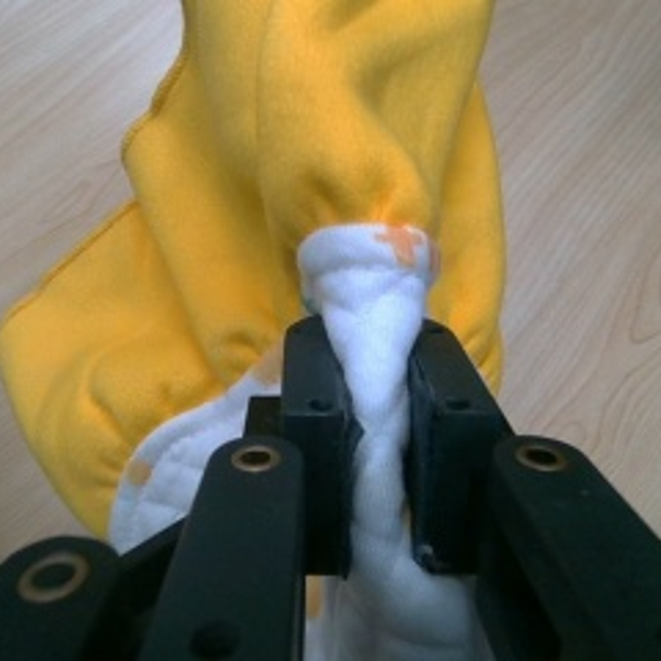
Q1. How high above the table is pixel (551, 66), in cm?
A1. 0.0 cm.

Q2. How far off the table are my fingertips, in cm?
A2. 15.6 cm.

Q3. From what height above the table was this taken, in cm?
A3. 26.2 cm.

